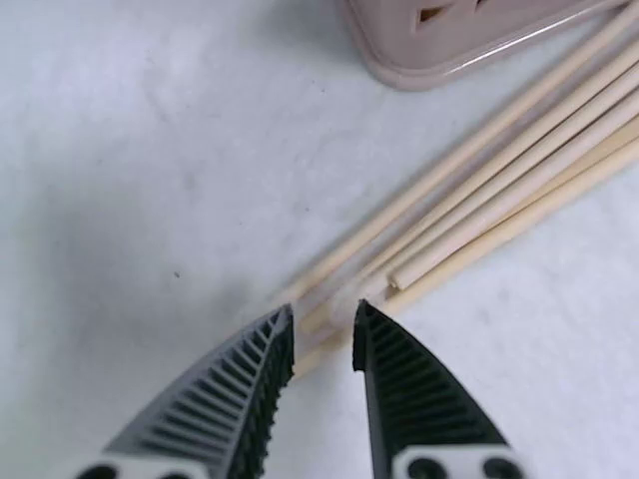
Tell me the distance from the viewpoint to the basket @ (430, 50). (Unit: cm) 15.0 cm.
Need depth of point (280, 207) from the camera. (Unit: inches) It's roughly 6.3 in from the lens.
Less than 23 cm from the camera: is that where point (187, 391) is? yep
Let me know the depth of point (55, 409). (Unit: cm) It's roughly 15.7 cm from the lens.
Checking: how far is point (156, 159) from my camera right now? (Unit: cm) It's 16.9 cm away.
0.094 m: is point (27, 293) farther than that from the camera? yep
